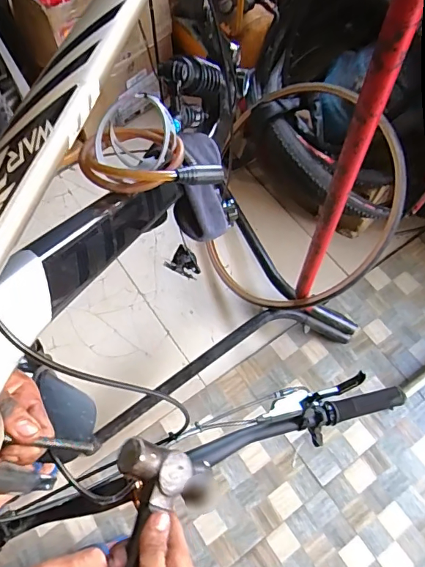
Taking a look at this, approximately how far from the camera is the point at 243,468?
1.184 metres

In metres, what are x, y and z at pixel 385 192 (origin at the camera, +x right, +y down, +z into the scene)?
(0.524, -0.276, 1.327)

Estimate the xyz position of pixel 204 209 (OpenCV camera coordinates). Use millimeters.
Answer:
(-11, -105, 620)

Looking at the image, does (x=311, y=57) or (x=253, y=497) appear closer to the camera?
(x=253, y=497)

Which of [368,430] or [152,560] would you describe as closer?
[152,560]

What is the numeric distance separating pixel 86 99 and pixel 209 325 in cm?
104.4

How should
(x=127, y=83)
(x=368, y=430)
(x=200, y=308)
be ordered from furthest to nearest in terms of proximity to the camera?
(x=127, y=83), (x=200, y=308), (x=368, y=430)

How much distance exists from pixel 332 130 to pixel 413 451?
922 millimetres

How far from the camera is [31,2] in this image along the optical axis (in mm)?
1275

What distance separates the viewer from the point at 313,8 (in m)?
1.334

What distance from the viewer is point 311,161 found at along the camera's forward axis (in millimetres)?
1259

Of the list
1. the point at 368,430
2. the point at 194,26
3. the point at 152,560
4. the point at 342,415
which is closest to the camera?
the point at 152,560

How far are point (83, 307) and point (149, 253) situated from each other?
280mm

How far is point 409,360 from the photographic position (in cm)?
129.5

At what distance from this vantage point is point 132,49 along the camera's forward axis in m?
1.443

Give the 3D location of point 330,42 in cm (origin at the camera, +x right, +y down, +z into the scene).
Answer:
(37.2, -76.2, 138.9)

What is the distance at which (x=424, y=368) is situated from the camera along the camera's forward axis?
4.204 ft

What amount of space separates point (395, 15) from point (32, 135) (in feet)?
1.400

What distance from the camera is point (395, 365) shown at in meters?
1.287

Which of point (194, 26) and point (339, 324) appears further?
point (339, 324)

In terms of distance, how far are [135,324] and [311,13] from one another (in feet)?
3.585

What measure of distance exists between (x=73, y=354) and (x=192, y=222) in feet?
2.693

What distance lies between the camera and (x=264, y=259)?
137.2cm
